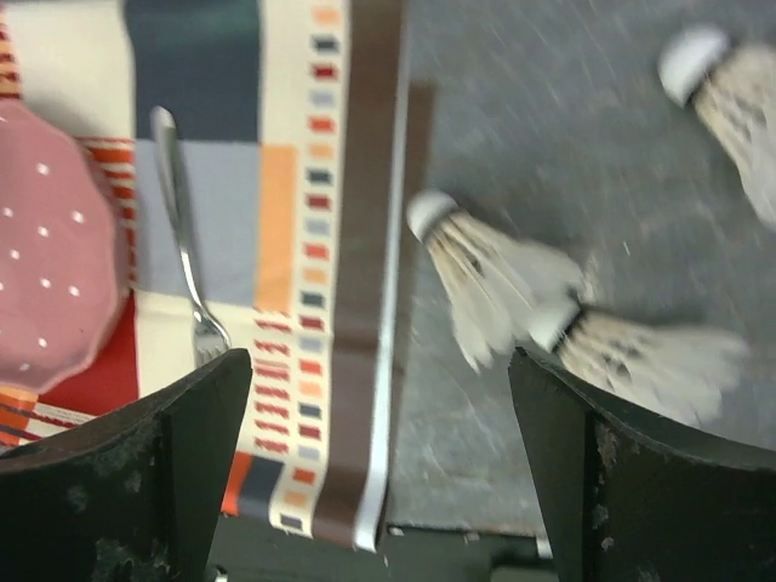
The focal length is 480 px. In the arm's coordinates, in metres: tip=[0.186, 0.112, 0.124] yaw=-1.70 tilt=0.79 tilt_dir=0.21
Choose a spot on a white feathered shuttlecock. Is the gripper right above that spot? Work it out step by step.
White feathered shuttlecock: at (494, 275)
Going straight down, the gripper lands at: (448, 303)
Error right in the picture ≈ 0.028 m
Error up in the picture ≈ 0.020 m
Picture right, in the arm's axes = (cos(yaw), sin(yaw)) = (cos(-1.70), sin(-1.70)) = (-0.129, -0.992)
Picture up, in the arm's axes = (-sin(yaw), cos(yaw)) = (0.992, -0.129)
Move = error right × picture right + error up × picture up = 0.028 × (-0.129, -0.992) + 0.020 × (0.992, -0.129) = (0.016, -0.030) m
Target = tip + move = (0.186, 0.112) + (0.016, -0.030) = (0.202, 0.082) m
Distance to move = √(0.016² + (-0.030)²) = 0.034 m
Lined up (within 0.02 m)? 0.034 ≥ 0.02, so no
